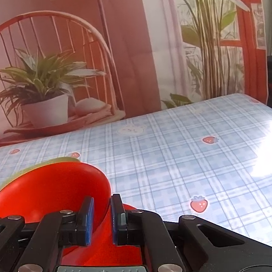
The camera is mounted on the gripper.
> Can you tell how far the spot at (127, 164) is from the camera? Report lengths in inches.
16.5 inches.
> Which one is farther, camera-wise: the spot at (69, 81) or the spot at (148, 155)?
The spot at (69, 81).
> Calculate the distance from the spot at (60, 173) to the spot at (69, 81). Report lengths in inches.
19.3 inches.
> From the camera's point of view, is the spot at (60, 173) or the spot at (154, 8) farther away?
The spot at (154, 8).
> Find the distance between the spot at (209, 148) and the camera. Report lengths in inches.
16.3 inches.
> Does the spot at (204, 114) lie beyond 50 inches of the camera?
No.
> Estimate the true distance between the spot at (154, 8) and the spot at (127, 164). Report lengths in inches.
16.7 inches.
